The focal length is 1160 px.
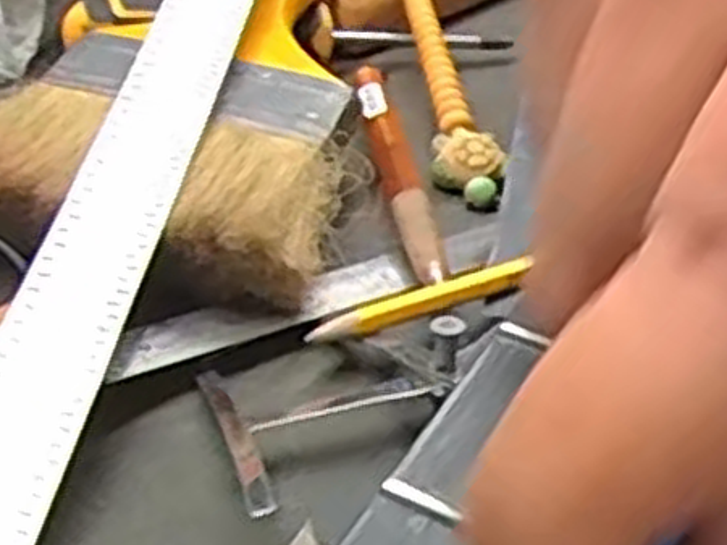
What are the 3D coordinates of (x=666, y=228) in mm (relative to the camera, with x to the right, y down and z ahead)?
(26, -4, 102)

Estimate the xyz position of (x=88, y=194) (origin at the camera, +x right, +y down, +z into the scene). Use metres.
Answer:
(-0.077, -0.022, 0.317)

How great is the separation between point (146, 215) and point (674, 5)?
0.215 metres

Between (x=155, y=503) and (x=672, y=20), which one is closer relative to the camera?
(x=672, y=20)

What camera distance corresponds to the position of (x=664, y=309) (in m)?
0.098

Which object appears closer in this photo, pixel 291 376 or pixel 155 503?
pixel 155 503

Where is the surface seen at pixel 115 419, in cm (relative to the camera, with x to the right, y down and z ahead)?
(-6.3, 3.7, 29.1)

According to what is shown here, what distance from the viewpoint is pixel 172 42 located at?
359mm

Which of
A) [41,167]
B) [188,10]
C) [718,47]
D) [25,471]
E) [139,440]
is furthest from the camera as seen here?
[188,10]

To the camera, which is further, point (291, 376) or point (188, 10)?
point (188, 10)

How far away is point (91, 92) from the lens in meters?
0.357

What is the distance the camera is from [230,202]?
31.5cm

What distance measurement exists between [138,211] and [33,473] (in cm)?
8.5

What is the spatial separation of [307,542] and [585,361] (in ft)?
0.488

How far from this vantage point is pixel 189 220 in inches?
12.16

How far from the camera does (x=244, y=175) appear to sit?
32.7cm

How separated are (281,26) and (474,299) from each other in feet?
0.446

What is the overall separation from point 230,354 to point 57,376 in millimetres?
51

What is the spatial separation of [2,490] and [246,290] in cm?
9.3

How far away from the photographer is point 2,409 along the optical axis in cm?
26.7

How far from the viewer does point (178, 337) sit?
0.308m

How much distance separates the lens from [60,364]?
0.903ft

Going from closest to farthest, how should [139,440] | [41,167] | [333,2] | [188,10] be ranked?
[139,440]
[41,167]
[188,10]
[333,2]
